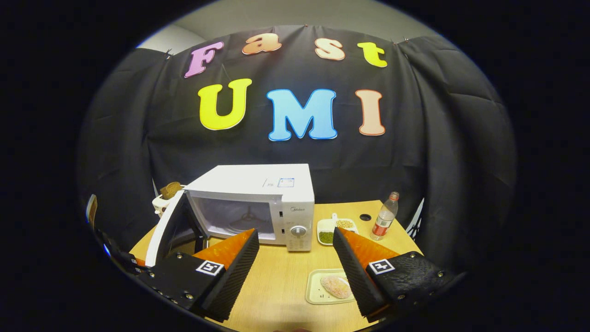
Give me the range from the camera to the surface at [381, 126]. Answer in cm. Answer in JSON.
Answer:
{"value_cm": 68.8}
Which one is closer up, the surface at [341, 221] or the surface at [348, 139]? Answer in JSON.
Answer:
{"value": "surface at [341, 221]"}
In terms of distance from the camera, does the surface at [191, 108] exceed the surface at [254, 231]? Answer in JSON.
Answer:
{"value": true}
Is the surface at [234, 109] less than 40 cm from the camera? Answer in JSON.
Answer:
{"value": false}
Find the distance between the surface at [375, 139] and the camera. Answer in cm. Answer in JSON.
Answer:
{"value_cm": 71.0}
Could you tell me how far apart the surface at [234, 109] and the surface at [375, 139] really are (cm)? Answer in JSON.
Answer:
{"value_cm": 77.5}
